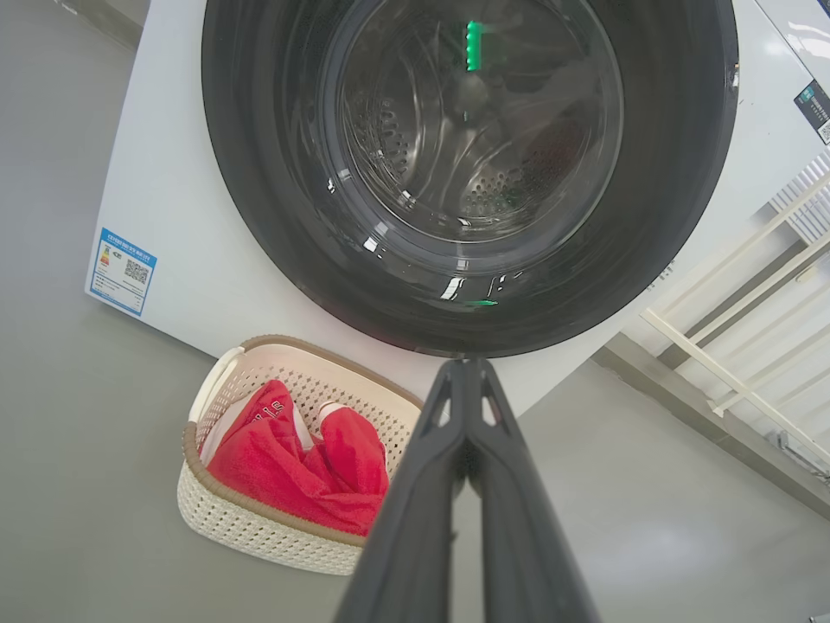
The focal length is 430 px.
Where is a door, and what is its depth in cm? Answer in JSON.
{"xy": [466, 172], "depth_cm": 47.3}
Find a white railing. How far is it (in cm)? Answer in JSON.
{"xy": [820, 345], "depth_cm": 153.8}
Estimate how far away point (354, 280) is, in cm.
46.2
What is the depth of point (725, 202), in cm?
44.1
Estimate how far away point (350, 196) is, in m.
0.465
